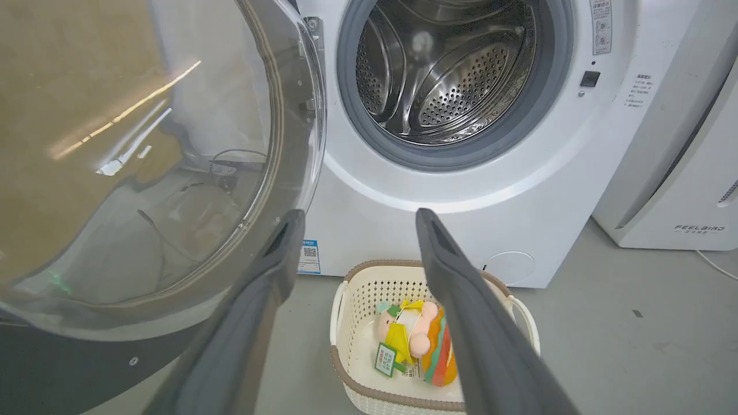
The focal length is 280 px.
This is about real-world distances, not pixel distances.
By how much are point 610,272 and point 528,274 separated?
1.015 feet

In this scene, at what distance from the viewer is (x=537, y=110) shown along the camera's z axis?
435 millimetres

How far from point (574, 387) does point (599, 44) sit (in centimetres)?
57.6

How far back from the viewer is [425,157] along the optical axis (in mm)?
501

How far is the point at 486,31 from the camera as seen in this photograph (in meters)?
0.648

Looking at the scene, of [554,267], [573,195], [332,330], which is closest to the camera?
[332,330]

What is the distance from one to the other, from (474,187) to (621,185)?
590 millimetres

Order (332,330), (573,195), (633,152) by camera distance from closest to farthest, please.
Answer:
(332,330) → (573,195) → (633,152)

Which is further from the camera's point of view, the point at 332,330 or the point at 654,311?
the point at 654,311

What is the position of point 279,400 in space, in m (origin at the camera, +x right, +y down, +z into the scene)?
(-0.149, 0.351, 0.483)

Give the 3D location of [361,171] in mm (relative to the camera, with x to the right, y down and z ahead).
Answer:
(-6, -52, 522)

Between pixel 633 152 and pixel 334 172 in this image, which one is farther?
pixel 633 152

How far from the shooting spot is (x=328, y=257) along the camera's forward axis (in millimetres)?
631

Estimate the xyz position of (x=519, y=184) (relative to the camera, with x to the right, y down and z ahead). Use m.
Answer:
(0.277, -0.027, 0.502)

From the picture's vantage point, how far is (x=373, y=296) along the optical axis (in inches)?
22.67

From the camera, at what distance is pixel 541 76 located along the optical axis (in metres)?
0.417

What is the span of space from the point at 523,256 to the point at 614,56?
0.382 metres

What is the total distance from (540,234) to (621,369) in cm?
30.6

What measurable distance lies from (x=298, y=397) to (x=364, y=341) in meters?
0.150

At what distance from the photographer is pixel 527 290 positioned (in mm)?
673

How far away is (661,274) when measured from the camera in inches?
27.85

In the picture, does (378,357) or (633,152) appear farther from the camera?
(633,152)

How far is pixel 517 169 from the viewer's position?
0.493 meters
